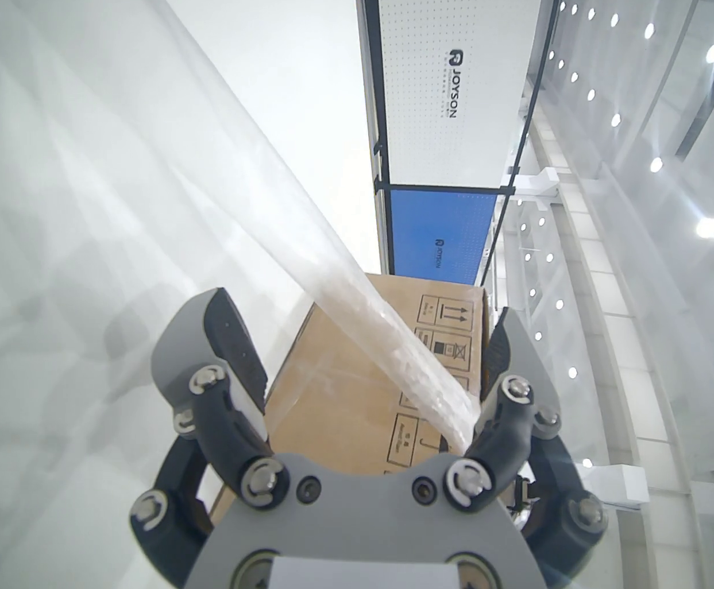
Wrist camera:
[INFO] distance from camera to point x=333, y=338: 25 cm
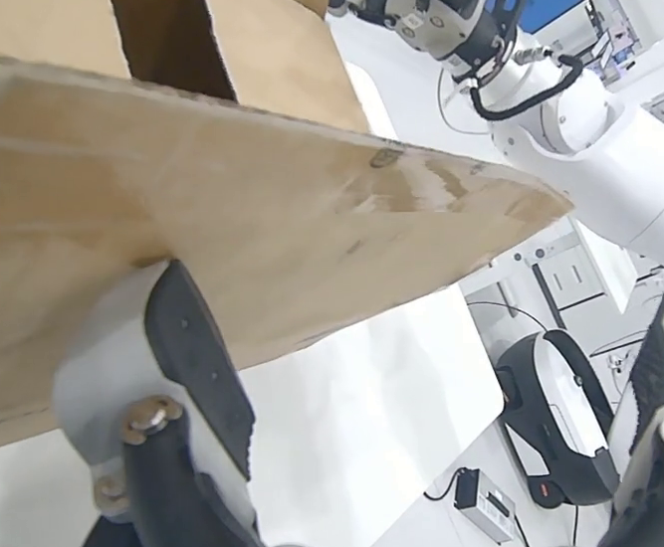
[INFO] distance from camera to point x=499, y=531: 147 cm
